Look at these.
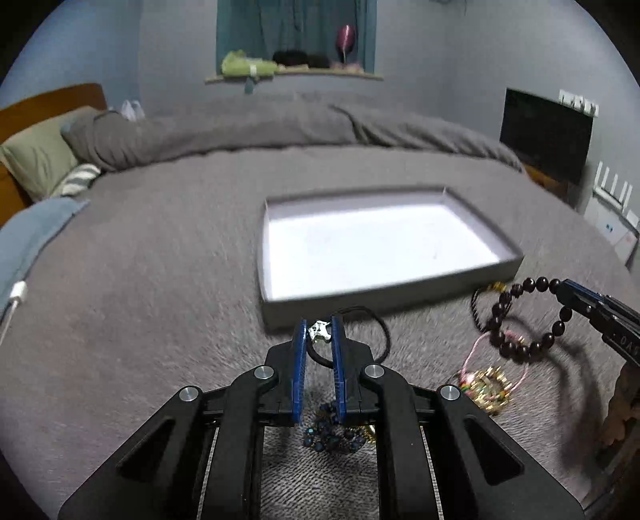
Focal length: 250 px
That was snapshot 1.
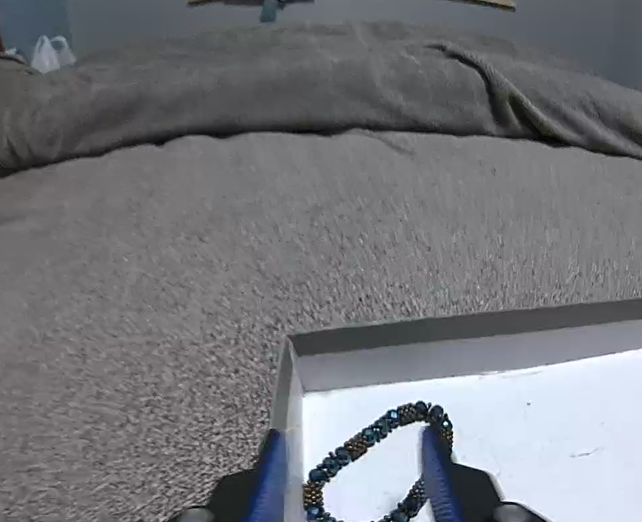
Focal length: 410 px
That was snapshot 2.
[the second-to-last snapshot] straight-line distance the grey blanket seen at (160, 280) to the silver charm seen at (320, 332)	21.4cm
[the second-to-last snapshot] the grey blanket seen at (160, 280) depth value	23.7cm
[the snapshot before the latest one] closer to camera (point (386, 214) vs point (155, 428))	point (155, 428)
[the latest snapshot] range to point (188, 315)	23.1cm
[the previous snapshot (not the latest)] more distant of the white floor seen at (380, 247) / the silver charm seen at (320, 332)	the white floor
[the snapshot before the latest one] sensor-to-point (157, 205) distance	38.5cm
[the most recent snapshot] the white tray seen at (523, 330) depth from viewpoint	17.1cm
